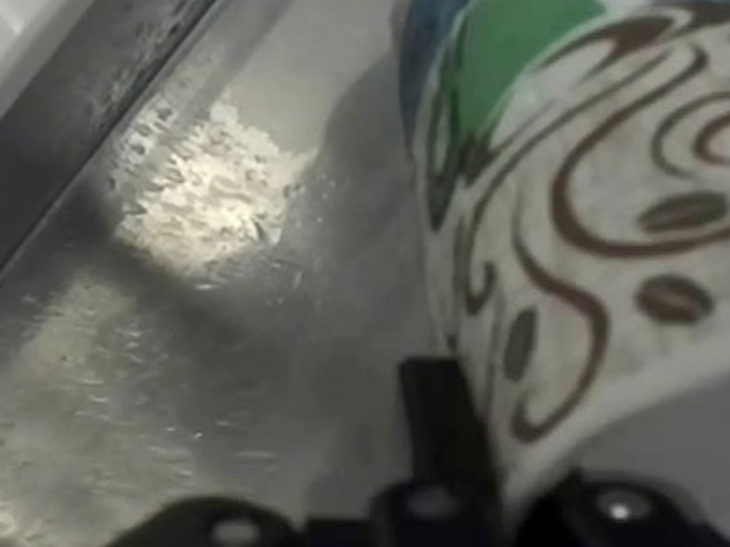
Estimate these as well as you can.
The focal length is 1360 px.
1. For this image, determine the depth of the point at (512, 294).
148 millimeters
2. Camera distance of the point at (113, 198)?
385 millimeters
3. Calculate the distance from the point at (579, 152) to the point at (239, 52).
248 millimeters
4. How much is the distance from the point at (512, 294) to the point at (193, 507)?
44 millimeters
5. Tell me: the point at (579, 152) or the point at (193, 507), which is nearer the camera?
the point at (193, 507)
6. How far is the point at (472, 305) from me, looking through this camera?
156 millimeters
7. Depth check: which is nearer the camera, the point at (470, 496) or the point at (239, 52)?
the point at (470, 496)
